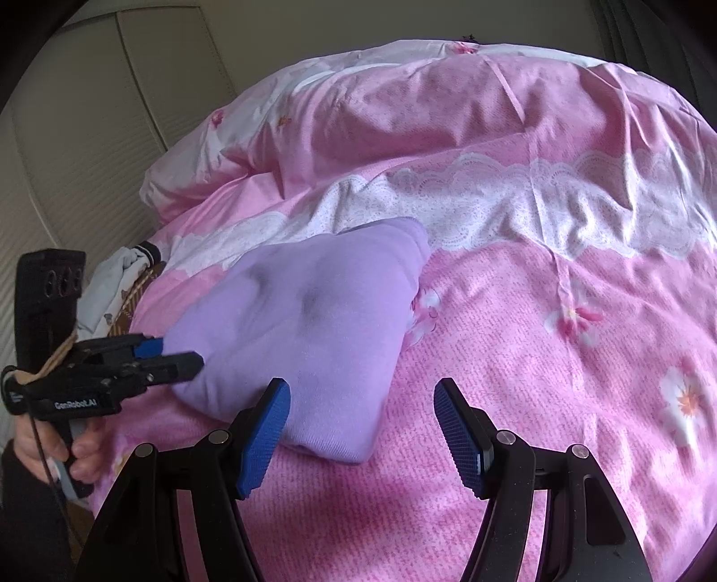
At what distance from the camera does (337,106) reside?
0.33 meters

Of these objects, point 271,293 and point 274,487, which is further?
point 271,293

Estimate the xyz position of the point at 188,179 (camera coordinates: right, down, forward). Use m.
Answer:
(-0.422, -0.304, 0.513)

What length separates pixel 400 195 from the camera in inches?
11.44

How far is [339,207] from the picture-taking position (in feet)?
1.01

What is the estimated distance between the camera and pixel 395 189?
0.29 meters

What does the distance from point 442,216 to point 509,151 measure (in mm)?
104

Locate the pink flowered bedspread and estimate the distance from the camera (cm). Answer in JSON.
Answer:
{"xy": [537, 358], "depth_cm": 14.6}

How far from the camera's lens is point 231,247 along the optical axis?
0.36m

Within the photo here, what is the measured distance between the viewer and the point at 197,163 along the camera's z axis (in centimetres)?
50.1

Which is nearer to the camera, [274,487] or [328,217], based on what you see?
[274,487]

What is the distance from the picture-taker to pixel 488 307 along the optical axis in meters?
0.18

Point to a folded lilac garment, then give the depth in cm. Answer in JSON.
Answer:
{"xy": [305, 330], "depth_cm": 14.9}

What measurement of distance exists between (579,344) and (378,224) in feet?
0.58

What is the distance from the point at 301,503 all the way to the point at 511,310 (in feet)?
0.59

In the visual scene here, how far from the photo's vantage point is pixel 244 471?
0.06 m

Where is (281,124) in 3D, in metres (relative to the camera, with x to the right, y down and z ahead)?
(-0.143, -0.316, 0.388)

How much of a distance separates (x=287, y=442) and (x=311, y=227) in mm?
253

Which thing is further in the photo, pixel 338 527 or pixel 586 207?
pixel 586 207
